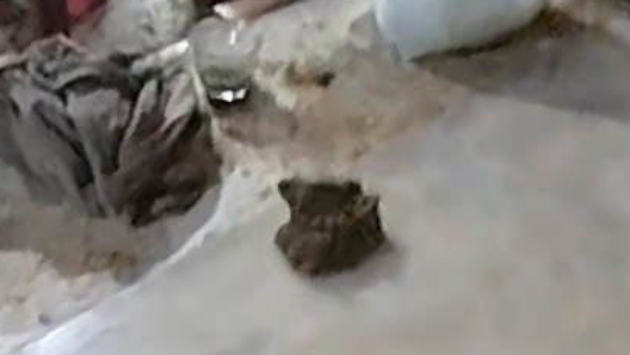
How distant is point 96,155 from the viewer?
87.8cm

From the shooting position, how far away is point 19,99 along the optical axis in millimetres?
930

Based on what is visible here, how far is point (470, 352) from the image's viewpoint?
30.65 inches

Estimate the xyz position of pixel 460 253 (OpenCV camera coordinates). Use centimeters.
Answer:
(13.0, 6.8, 89.3)

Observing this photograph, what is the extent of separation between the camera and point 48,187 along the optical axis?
0.920 meters

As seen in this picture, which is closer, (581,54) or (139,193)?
(139,193)

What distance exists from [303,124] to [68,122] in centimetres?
25.3

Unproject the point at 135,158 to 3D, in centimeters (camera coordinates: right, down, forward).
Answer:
(-16.2, -1.7, 89.9)

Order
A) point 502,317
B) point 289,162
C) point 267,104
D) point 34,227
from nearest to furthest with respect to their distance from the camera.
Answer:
1. point 502,317
2. point 34,227
3. point 289,162
4. point 267,104

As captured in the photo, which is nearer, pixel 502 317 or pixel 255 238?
pixel 502 317

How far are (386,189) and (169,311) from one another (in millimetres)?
244

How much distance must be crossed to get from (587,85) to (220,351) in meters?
0.572

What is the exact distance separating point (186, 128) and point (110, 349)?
0.268 meters

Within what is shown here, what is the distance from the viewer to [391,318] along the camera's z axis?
2.637 feet

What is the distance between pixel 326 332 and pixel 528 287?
6.93 inches

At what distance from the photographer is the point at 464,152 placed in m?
0.989

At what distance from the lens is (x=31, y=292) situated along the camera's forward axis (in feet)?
2.744

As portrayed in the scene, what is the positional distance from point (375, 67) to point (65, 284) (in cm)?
47.8

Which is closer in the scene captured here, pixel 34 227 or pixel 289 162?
pixel 34 227

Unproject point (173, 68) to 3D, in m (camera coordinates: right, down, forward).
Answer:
(-0.147, -0.113, 1.034)

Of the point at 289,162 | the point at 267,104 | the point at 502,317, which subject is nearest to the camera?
the point at 502,317

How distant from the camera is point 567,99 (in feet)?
3.702

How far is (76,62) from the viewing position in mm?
935
